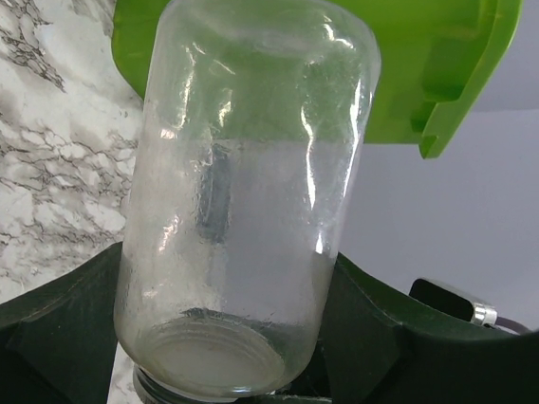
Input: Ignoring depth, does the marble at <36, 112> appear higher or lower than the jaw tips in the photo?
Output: higher
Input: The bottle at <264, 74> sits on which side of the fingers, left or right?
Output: right
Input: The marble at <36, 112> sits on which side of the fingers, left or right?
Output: left
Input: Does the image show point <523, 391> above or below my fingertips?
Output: below
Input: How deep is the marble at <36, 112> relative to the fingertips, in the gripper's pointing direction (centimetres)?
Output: roughly 17.7 cm
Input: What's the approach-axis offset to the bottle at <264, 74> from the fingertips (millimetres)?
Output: roughly 7 mm
